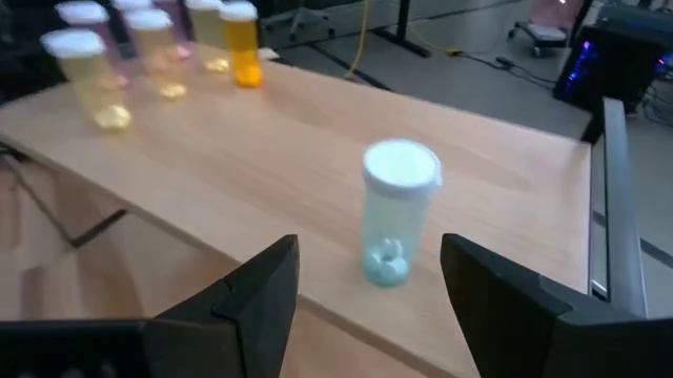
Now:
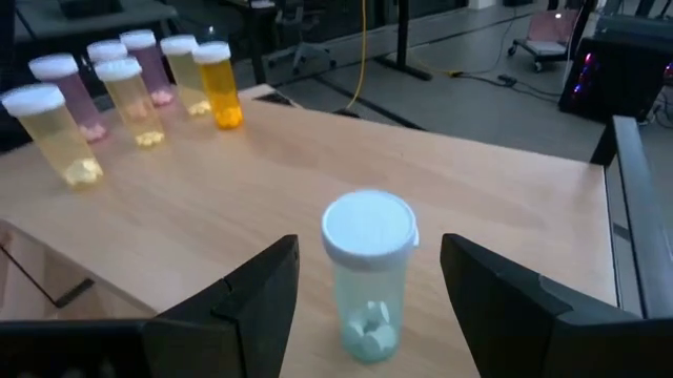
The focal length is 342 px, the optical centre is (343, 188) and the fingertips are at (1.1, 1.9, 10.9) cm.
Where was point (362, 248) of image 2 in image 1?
[395, 179]
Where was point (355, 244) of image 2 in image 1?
[390, 175]
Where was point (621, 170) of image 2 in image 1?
[605, 149]
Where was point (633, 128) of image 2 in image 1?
[620, 110]
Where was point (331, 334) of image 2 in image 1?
[353, 263]
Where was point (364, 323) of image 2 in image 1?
[382, 254]
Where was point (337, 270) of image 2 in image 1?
[370, 200]
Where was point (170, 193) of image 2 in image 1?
[198, 142]
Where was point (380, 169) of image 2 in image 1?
[389, 132]
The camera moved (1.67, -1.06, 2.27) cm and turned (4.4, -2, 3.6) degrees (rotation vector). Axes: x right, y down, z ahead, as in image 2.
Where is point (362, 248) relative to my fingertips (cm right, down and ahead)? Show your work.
Same point in image 1: (395, 179)
Lens distortion: small
Corrected for the turn = (395, 179) rotated by (-4.4, 2, -3.6) degrees = (407, 202)
Disparity in y = 202 - 248 = -46 px
Pixels from centre = 202 - 188 = 14 px
Depth = (focal length × move down - pixels from centre × move ahead) / disparity = (342 × (-1.06) - 14 × 2.27) / (-46) = (-362.52 - 31.78) / (-46) = -394.3 / (-46) = 8.6 cm
Right of the camera = (x - centre x) × depth / focal length = (362 - 343) × 8.6 / 342 = 0.5 cm
Down from the camera = (y - centre y) × depth / focal length = (248 - 188) × 8.6 / 342 = 1.5 cm
Offset = (right, down, depth) - fingertips = (0.5, 1.5, 8.6) - (1.1, 1.9, 10.9) = (-0.6, -0.4, -2.3) cm
Would closing now pinch that exact spot? maybe
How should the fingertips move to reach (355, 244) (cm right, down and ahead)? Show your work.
Same point in image 1: (390, 175)
Lens distortion: small
Corrected for the turn = (390, 175) rotated by (-4.4, 2, -3.6) degrees = (402, 198)
Disparity in x = 402 - 355 = 47 px
Pixels from centre = 402 - 343 = 59 px
Depth = (focal length × move right - pixels from centre × move ahead) / disparity = (342 × 1.67 - 59 × 2.27) / 47 = (571.14 - 133.93) / 47 = 437.21 / 47 = 9.3 cm
Right of the camera = (x - centre x) × depth / focal length = (355 - 343) × 9.3 / 342 = 0.3 cm
Down from the camera = (y - centre y) × depth / focal length = (244 - 188) × 9.3 / 342 = 1.5 cm
Offset = (right, down, depth) - fingertips = (0.3, 1.5, 9.3) - (1.1, 1.9, 10.9) = (-0.8, -0.4, -1.6) cm
Would closing now pinch that exact spot? yes
